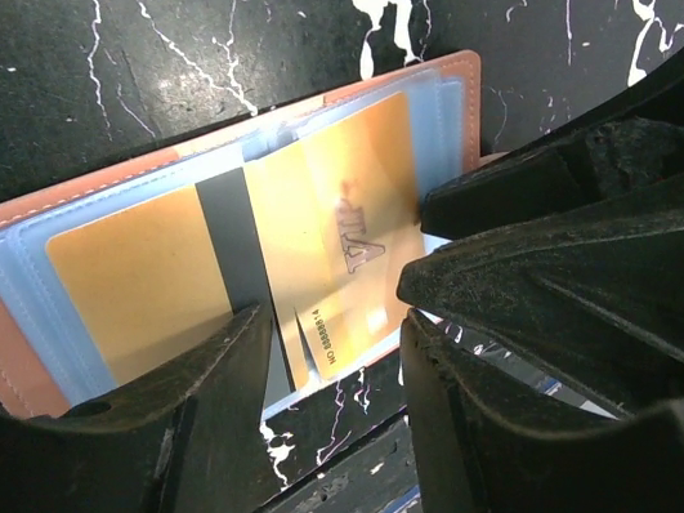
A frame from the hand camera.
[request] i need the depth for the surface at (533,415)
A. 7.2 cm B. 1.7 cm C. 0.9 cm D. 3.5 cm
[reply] A. 7.2 cm
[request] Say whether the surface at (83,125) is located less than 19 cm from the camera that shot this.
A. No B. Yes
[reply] B. Yes
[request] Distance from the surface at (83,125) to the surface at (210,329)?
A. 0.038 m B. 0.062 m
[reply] B. 0.062 m
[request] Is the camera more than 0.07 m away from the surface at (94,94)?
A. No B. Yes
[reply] B. Yes
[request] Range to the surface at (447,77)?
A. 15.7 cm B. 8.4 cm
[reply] A. 15.7 cm
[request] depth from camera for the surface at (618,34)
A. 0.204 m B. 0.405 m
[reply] A. 0.204 m
